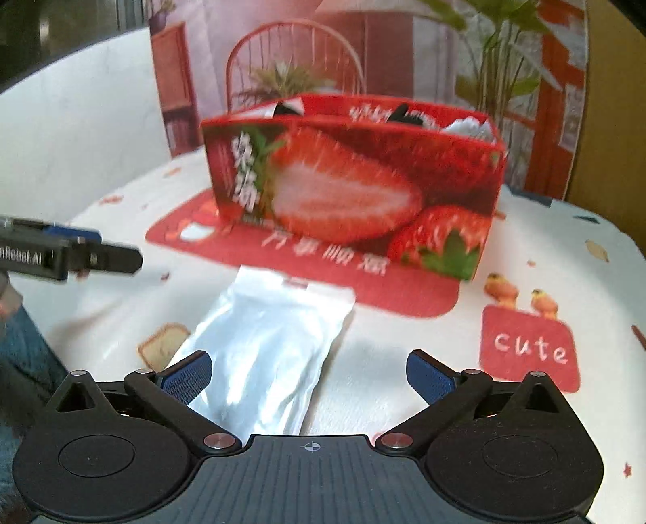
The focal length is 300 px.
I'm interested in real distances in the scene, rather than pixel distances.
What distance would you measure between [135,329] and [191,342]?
69mm

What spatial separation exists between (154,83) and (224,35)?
0.52 m

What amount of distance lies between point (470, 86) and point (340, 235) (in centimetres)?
51.4

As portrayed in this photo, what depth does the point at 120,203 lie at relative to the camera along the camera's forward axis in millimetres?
466

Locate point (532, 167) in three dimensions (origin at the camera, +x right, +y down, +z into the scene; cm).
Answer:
(49.2, -25.4, 50.4)

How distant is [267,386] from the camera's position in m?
0.19

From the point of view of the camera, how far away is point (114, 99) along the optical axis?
87.1cm

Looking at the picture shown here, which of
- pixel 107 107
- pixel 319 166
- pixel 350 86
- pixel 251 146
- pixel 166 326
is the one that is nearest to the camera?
pixel 166 326

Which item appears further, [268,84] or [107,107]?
[107,107]

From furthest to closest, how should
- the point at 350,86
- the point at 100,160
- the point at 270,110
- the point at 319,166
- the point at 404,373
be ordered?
the point at 100,160 → the point at 350,86 → the point at 270,110 → the point at 319,166 → the point at 404,373

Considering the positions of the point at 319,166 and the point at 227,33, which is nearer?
the point at 319,166

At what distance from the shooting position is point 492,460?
0.04 m

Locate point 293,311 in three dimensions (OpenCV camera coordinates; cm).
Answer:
(-1.4, 2.3, 23.6)

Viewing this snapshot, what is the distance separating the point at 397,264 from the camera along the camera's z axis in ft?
0.93

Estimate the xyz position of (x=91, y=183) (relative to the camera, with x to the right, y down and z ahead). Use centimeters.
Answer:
(-94.6, -42.3, 100.4)

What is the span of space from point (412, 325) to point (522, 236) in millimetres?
232

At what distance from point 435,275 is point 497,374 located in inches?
4.53

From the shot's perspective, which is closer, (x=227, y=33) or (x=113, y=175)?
(x=227, y=33)

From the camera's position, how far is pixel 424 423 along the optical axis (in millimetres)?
63

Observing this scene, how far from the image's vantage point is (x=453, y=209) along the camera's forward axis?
0.736 feet

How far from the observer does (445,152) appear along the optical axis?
199mm

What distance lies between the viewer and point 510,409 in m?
0.06

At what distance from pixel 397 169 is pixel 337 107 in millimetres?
275
